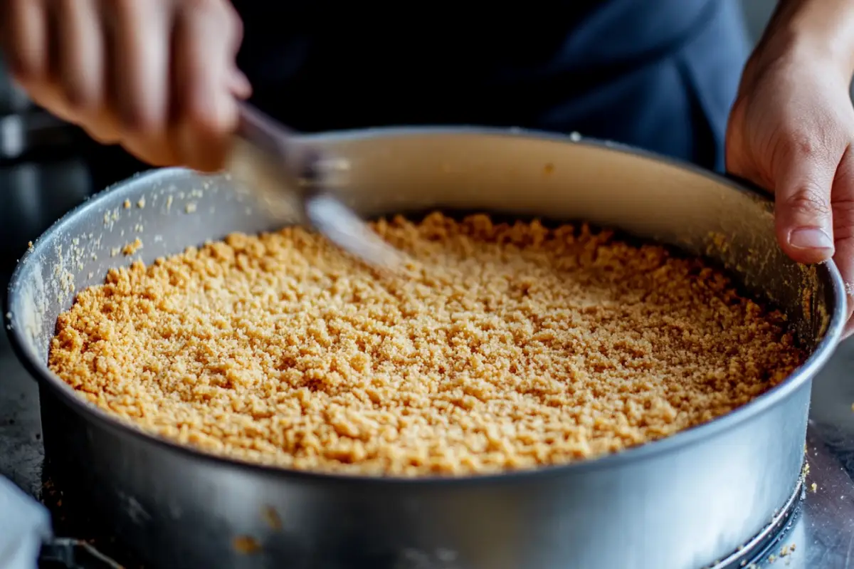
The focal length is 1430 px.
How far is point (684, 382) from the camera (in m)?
0.420
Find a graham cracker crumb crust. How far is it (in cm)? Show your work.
Location: (423, 347)
Edges: (54, 352), (802, 352)
Apparent span = 802 - 54 = 748 px
Physical span ≈ 23.0 cm
Distance from the camera = focal length × physical span / apparent span = 1430 × 23.0 / 748 = 44.0 cm
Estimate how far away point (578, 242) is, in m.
0.517
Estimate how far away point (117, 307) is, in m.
0.459
